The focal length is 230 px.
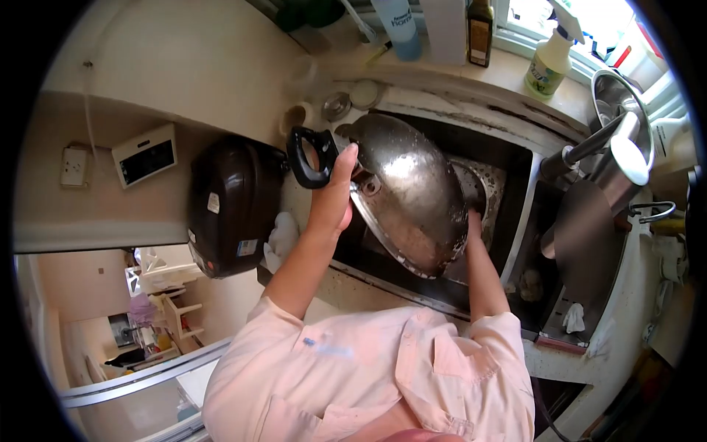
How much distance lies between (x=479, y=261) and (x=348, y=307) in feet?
1.087

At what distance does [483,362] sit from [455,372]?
0.049 m

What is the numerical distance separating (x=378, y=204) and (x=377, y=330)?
177mm

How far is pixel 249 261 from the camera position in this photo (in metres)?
0.533

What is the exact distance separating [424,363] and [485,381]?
0.086 metres

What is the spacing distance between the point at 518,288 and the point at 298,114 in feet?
2.646

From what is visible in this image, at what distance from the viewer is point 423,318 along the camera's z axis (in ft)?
1.239

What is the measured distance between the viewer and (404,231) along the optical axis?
29.3cm

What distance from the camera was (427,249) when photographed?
30.5 cm

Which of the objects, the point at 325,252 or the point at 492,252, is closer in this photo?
the point at 325,252

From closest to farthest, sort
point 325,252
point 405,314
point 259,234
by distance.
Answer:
point 325,252
point 405,314
point 259,234

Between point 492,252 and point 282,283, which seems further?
point 492,252

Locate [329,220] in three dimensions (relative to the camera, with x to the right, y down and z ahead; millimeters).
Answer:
(-33, -5, 258)

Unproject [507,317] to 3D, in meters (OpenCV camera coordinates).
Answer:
(0.243, 0.150, 0.287)

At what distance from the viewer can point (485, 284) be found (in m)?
0.360

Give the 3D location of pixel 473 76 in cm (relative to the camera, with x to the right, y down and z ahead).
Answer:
(24.2, -31.2, 35.2)

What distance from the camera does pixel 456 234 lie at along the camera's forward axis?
0.327 meters

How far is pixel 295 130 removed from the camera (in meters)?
0.239

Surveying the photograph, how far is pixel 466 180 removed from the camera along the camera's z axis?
0.570 m

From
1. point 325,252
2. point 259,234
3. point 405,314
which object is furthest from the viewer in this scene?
point 259,234

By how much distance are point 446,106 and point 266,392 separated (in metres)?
0.593

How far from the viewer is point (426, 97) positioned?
17.87 inches
